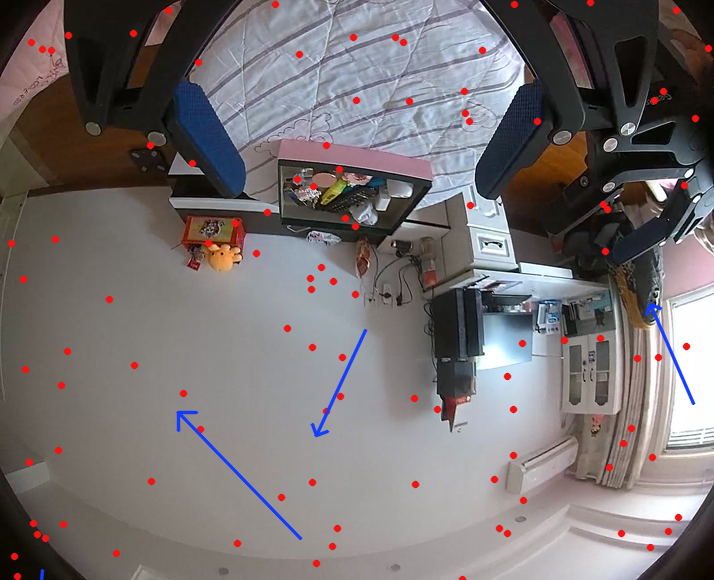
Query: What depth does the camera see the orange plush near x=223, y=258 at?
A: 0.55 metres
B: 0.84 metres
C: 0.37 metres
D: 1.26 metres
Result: D
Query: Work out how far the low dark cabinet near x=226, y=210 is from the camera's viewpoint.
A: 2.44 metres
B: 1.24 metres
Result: B
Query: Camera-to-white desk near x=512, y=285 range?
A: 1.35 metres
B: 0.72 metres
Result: A
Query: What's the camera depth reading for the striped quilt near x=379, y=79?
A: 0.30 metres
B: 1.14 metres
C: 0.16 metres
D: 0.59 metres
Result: A
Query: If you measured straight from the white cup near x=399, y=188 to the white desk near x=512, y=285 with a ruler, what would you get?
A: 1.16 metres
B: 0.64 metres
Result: A
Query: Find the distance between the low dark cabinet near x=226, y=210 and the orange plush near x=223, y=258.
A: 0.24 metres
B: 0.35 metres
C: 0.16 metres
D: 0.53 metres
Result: A
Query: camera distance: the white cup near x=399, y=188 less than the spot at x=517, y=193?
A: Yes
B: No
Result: A
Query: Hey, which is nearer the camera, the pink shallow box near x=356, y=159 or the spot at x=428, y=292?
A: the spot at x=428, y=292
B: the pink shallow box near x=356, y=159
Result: B
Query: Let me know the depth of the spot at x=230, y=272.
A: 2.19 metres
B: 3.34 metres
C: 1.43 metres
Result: C
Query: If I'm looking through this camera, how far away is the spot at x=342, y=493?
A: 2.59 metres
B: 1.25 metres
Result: B
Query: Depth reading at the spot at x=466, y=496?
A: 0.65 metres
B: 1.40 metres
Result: B
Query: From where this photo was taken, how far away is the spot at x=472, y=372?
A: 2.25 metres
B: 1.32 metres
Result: B
